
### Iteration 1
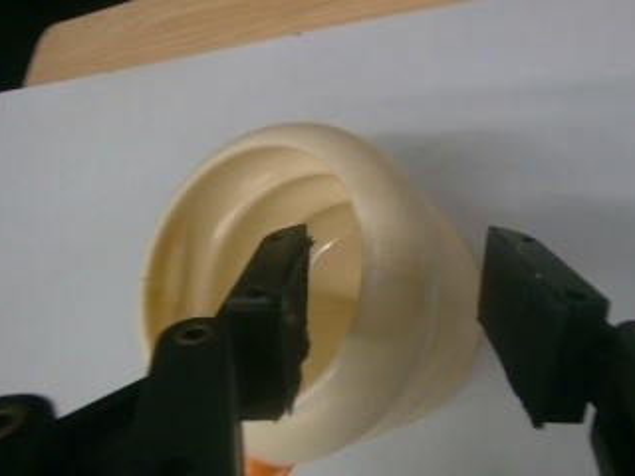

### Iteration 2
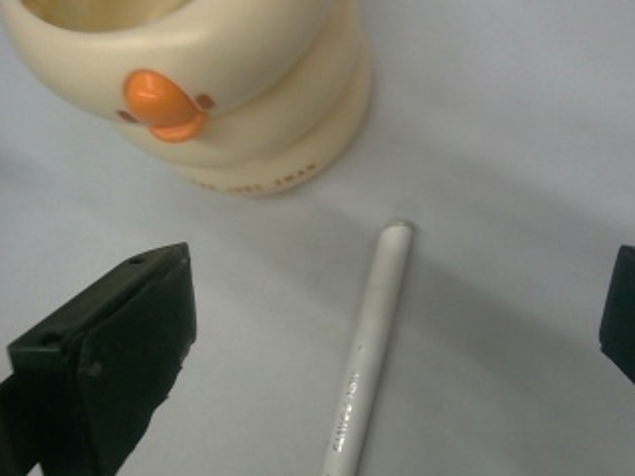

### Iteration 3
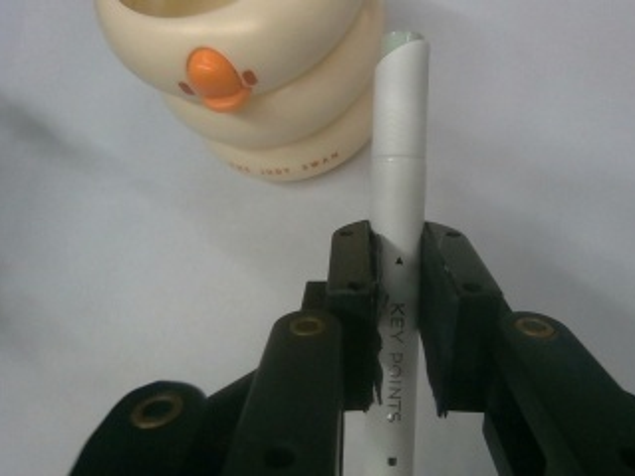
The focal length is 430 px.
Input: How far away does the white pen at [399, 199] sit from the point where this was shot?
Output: approximately 83 mm
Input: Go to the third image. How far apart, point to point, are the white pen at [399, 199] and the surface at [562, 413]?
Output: approximately 46 mm
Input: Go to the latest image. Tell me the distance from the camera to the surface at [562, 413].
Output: approximately 49 mm
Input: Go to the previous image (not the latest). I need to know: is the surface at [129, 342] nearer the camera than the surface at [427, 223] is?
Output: yep
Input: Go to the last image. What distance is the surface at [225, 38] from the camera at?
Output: approximately 133 mm
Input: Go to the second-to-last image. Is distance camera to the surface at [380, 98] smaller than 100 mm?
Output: nope
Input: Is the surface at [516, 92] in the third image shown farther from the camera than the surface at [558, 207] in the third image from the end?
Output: yep
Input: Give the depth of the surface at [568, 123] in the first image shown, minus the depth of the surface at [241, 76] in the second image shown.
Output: 70 mm
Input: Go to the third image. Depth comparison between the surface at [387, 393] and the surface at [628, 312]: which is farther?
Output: the surface at [628, 312]
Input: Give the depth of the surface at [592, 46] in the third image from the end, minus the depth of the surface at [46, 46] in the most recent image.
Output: -127 mm
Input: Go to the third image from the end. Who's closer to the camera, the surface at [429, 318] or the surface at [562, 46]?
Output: the surface at [429, 318]
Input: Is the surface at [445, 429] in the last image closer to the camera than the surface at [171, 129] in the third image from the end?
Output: yep
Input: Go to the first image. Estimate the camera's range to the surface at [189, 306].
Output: approximately 156 mm
